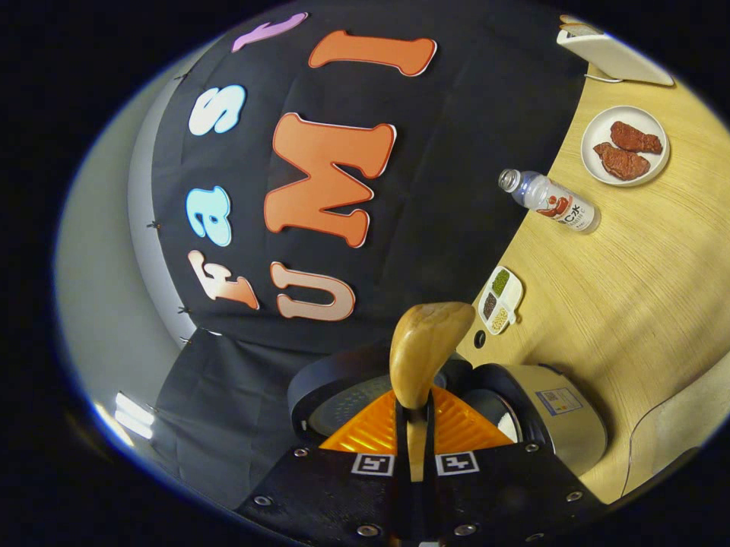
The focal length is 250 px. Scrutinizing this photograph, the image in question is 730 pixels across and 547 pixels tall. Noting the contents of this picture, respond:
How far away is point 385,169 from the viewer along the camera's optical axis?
0.51 metres

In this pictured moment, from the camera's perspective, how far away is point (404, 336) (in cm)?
9.7

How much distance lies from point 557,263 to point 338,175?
515mm

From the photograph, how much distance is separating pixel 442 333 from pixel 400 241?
1.750 ft

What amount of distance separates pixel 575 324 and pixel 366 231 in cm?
51.2

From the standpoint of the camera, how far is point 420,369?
0.326 feet

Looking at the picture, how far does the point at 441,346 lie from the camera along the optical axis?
0.317 ft

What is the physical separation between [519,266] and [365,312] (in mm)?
477

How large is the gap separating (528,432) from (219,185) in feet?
2.85

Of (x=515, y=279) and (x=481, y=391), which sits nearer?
(x=481, y=391)

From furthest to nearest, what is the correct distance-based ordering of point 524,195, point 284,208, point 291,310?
point 291,310
point 284,208
point 524,195

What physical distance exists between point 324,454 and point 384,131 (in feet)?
1.87

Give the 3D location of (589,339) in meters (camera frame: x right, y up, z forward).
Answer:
(0.318, -0.112, 0.227)

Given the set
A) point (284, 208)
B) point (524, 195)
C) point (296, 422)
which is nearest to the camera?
point (296, 422)

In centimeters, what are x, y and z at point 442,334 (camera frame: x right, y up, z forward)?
(3.2, -2.9, 9.5)

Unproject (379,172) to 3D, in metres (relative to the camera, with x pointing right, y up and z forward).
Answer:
(0.025, 0.259, 0.508)

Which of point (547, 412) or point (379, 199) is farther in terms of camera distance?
point (379, 199)

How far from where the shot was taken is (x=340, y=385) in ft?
0.65

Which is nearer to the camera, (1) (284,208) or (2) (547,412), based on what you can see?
(2) (547,412)

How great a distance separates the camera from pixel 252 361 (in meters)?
0.86

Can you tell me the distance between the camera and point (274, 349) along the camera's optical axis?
0.83 metres

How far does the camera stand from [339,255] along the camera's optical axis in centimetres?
65.4

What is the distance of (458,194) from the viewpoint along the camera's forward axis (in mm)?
507
